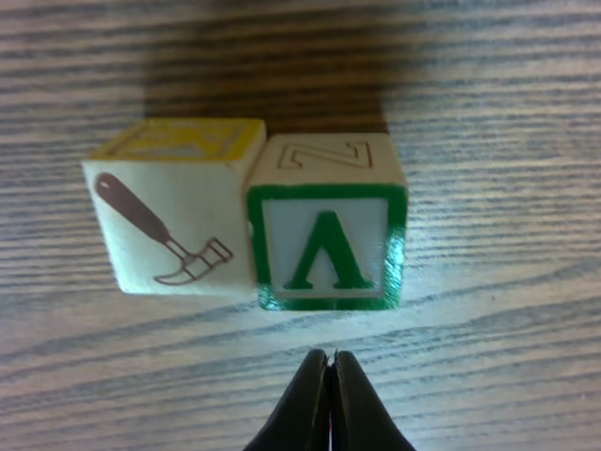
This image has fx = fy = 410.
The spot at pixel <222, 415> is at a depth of 155 millimeters.
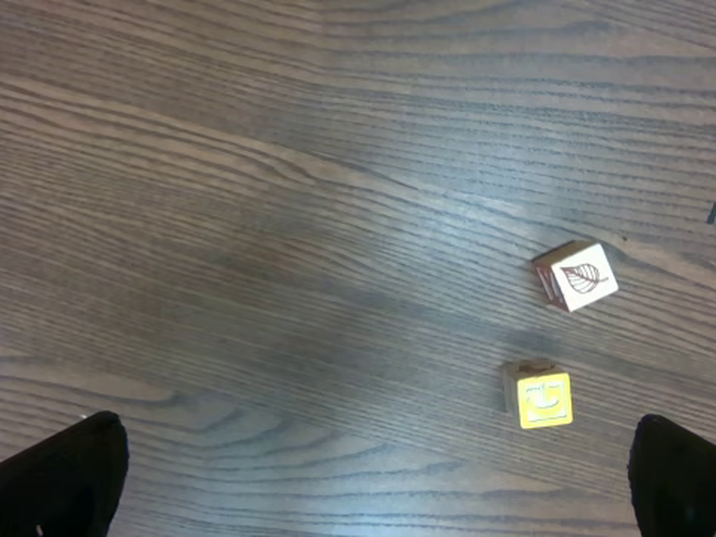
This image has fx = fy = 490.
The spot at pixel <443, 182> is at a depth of 292 millimeters.
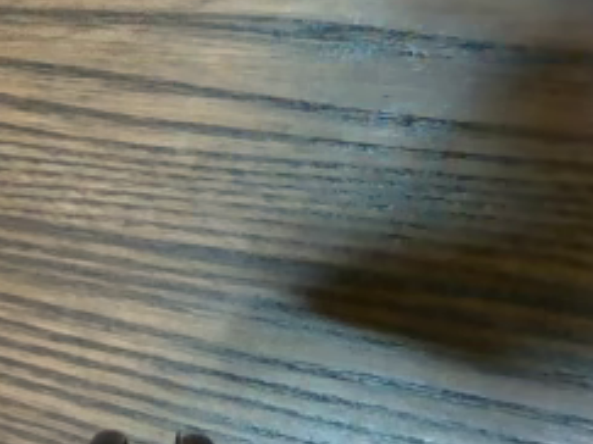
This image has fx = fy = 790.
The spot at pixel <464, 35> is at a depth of 105 millimeters.
